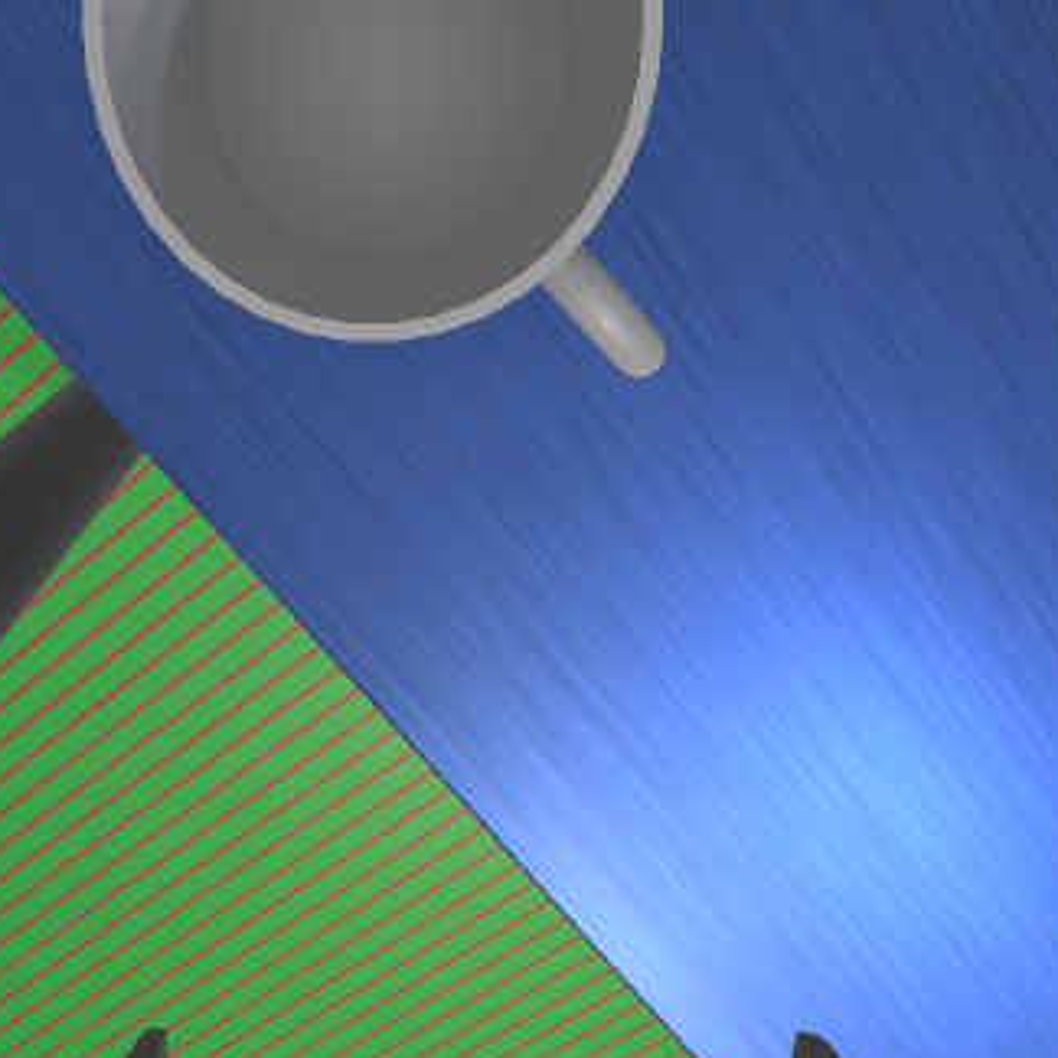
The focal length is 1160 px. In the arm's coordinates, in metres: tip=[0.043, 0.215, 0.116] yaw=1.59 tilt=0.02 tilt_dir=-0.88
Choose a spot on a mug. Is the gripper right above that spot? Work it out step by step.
Mug: pixel (383, 151)
Going straight down, the gripper lands at: (438, 480)
Gap right in the image ≈ -0.015 m
Gap up in the image ≈ 0.083 m
Image right, in the arm's axes = (cos(yaw), sin(yaw)) = (cos(1.59), sin(1.59)) = (-0.019, 1.000)
Image up, in the arm's axes = (-sin(yaw), cos(yaw)) = (-1.000, -0.019)
Move = gap right × image right + gap up × image up = -0.015 × (-0.019, 1.000) + 0.083 × (-1.000, -0.019) = (-0.083, -0.017) m
New position = tip + move = (0.043, 0.215) + (-0.083, -0.017) = (-0.040, 0.198) m
Distance to move = √((-0.083)² + (-0.017)²) = 0.085 m
Lined up (within 0.02 m)? 0.085 ≥ 0.02, so no
